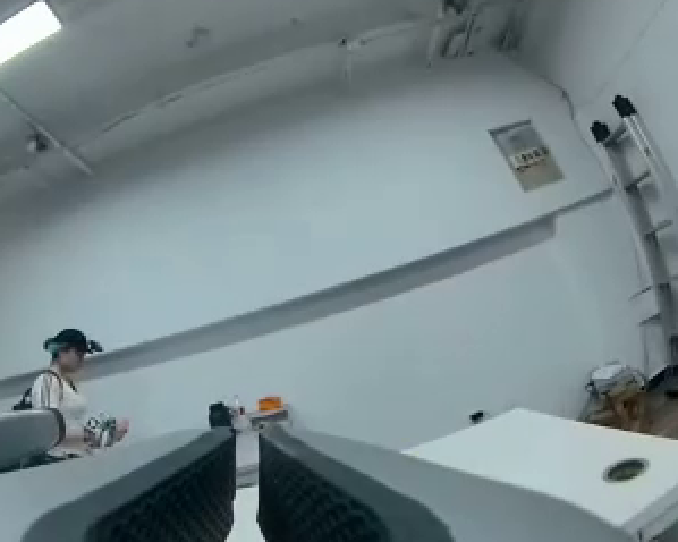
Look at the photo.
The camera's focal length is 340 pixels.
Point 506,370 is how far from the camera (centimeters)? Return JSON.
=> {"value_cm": 225.7}
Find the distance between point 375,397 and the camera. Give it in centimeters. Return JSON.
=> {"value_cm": 217.1}
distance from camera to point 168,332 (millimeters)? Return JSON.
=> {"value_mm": 2089}
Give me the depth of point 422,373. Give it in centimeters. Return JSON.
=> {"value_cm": 222.6}
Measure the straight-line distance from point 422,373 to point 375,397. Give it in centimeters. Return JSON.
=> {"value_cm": 34.2}
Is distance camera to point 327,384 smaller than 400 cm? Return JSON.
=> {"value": true}
